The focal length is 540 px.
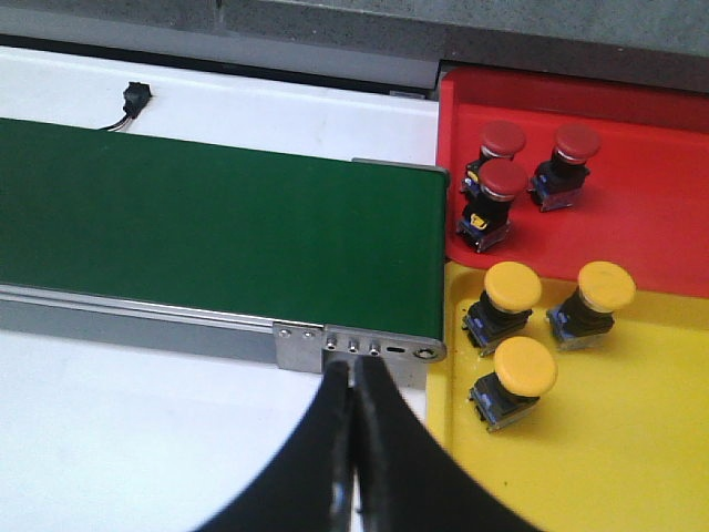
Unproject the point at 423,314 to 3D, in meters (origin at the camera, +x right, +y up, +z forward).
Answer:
(0.048, -0.040, 0.360)

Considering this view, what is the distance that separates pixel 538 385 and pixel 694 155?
37.4 cm

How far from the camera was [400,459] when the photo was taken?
7.6 cm

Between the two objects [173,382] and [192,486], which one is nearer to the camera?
[192,486]

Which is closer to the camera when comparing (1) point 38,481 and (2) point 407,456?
(2) point 407,456

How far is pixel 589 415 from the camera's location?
39.4cm

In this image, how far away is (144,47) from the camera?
1.964 feet

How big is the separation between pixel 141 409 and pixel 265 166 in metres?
0.199

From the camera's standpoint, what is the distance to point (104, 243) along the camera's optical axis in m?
0.380

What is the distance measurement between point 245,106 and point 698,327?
1.516ft

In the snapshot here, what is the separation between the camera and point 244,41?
57.2 centimetres

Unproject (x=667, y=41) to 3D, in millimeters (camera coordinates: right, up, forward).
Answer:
(294, 196, 511)

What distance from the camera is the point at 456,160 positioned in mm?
536

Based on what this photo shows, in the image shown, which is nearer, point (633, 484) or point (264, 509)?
point (264, 509)

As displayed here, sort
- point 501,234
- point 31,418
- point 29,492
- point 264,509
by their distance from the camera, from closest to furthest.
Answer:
point 264,509 → point 29,492 → point 31,418 → point 501,234

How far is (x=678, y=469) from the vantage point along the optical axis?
1.225 ft

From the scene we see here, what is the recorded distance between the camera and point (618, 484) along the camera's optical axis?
0.366 meters

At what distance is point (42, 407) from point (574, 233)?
44.5cm

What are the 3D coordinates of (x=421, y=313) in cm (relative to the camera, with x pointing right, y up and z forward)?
(4.7, -4.0, 36.0)

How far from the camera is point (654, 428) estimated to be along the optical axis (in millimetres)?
390

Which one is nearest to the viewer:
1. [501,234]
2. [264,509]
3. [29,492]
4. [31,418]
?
[264,509]

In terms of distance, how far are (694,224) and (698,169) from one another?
7.8 cm

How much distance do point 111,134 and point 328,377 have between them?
40.4cm
